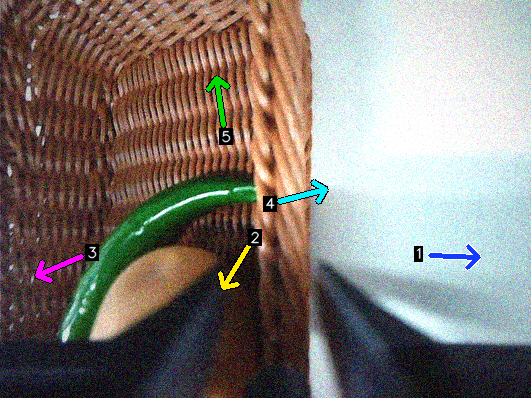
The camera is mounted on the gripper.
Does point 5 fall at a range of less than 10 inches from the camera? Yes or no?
yes
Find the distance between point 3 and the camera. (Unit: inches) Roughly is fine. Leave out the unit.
8
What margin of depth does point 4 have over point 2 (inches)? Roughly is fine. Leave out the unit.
2
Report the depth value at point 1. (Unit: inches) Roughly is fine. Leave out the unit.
5
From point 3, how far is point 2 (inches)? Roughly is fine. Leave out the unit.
6
